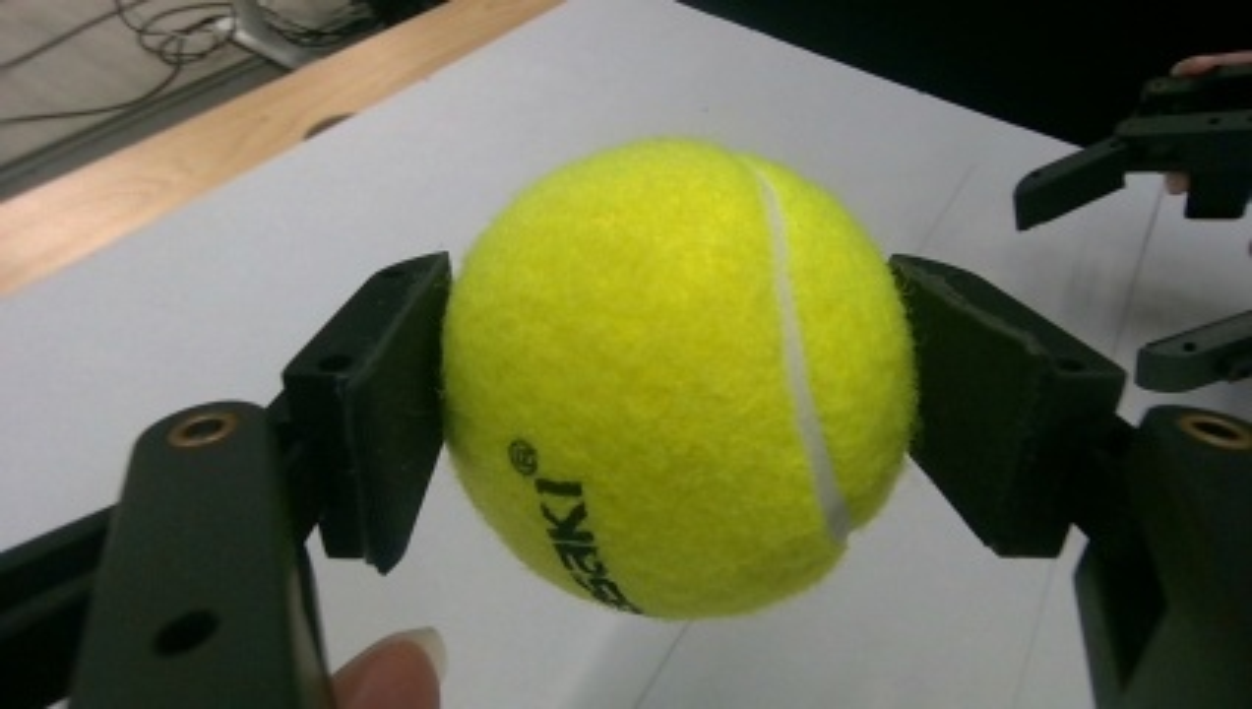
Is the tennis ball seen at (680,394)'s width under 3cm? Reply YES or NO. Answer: NO
